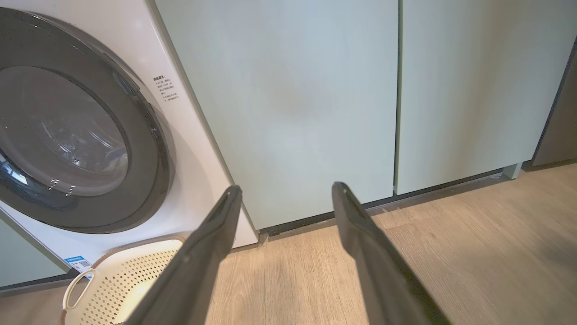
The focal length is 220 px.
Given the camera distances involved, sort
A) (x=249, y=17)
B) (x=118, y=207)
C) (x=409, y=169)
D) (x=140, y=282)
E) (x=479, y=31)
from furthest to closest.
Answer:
(x=140, y=282), (x=409, y=169), (x=118, y=207), (x=479, y=31), (x=249, y=17)

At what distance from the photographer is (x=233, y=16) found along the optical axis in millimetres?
357

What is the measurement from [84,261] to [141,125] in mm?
551

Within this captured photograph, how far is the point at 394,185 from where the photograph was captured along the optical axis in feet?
1.97

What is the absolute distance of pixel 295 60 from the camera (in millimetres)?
403

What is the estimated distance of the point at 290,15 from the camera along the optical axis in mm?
364

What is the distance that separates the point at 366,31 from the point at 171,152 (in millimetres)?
455

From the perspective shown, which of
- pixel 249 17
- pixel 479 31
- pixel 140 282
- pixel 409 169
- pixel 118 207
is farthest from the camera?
pixel 140 282

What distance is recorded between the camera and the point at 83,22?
1.095 feet

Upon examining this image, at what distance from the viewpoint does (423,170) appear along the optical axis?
580 millimetres

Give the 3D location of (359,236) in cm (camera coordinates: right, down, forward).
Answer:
(2.5, 2.6, 7.6)

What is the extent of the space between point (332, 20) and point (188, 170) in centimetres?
42.0

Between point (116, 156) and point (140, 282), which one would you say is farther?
point (140, 282)

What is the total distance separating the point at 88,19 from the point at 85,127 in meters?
0.21

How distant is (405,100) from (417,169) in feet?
0.68

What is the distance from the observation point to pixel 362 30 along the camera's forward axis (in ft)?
1.27

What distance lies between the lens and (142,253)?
2.000 ft

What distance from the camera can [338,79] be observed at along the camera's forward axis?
1.412 ft

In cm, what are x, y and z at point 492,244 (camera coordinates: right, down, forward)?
(50.6, 20.2, 51.6)

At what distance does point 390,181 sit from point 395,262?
0.58 meters

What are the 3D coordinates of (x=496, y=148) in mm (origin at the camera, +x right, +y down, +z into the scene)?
(563, -36, 567)

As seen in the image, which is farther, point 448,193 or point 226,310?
point 448,193
